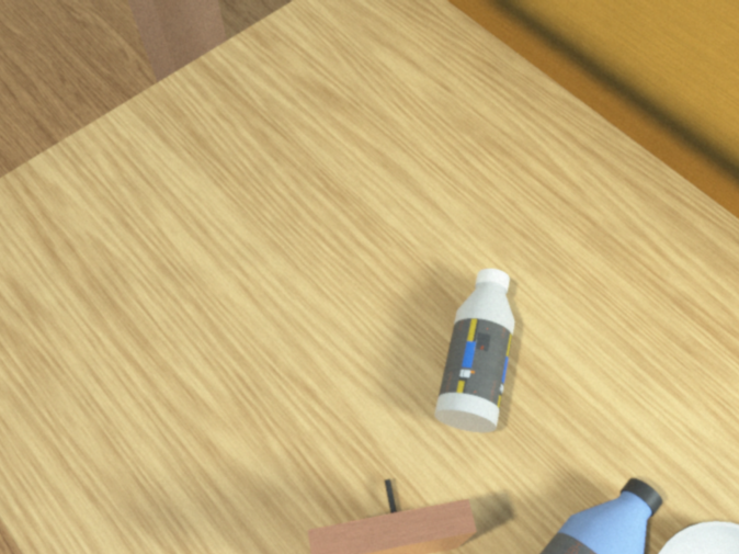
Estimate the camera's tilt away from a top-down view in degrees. 28°
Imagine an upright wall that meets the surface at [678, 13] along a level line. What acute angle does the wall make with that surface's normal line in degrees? 90°
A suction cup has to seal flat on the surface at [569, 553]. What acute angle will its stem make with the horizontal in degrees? 53°
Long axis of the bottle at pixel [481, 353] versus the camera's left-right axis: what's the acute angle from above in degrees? 76°
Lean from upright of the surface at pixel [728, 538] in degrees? 41°
